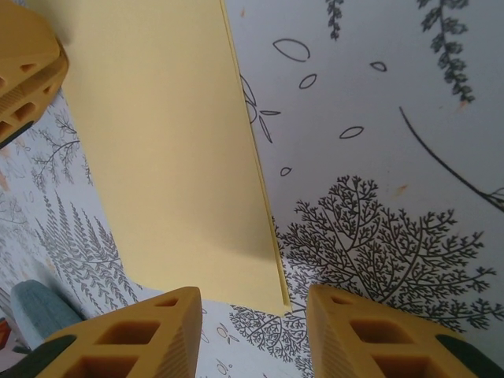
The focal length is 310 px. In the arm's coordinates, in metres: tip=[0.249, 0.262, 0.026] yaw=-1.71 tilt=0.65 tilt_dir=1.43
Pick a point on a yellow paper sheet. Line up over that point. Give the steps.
Yellow paper sheet: pixel (153, 87)
Where the gripper would land: (278, 277)
Gap right in the image ≈ -0.050 m
Gap up in the image ≈ 0.058 m
Image right, in the arm's axes = (cos(yaw), sin(yaw)) = (cos(-1.71), sin(-1.71)) = (-0.139, -0.990)
Image up, in the arm's axes = (-sin(yaw), cos(yaw)) = (0.990, -0.139)
Move = gap right × image right + gap up × image up = -0.050 × (-0.139, -0.990) + 0.058 × (0.990, -0.139) = (0.064, 0.041) m
New position = tip + move = (0.249, 0.262) + (0.064, 0.041) = (0.313, 0.303) m
Distance to move = √(0.064² + 0.041²) = 0.076 m
Already lined up (within 0.02 m)? 0.076 ≥ 0.02, so no
